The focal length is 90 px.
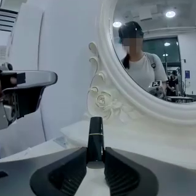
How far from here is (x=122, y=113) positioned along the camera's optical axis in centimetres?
30.9

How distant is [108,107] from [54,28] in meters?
0.722

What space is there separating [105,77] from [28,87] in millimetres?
243

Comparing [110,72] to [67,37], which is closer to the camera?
[110,72]

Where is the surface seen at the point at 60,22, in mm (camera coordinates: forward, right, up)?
(532, -261, 532)

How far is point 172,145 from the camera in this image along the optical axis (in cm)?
18.7

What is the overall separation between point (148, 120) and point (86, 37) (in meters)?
0.429

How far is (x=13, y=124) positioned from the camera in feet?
2.021

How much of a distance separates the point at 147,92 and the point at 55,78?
25.1 cm

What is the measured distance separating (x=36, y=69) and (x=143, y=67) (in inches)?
34.51

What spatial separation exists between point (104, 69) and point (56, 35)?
21.02 inches

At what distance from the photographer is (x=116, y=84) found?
11.76 inches

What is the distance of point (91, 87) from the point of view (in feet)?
1.212

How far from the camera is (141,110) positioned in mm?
262

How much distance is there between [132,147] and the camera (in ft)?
0.673

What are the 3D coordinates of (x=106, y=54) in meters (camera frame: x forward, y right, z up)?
(0.310, 0.031, 0.154)

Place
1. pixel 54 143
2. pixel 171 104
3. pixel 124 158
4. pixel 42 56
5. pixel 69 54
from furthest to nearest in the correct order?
pixel 42 56, pixel 69 54, pixel 54 143, pixel 171 104, pixel 124 158

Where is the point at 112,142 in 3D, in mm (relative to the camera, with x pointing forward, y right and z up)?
(234, 39, -121)

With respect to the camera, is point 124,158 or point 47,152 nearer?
point 124,158

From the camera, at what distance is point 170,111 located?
0.698 feet

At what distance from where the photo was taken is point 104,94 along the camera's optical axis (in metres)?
0.333

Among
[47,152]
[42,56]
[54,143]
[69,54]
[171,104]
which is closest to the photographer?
[171,104]

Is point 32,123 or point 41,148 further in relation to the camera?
point 32,123
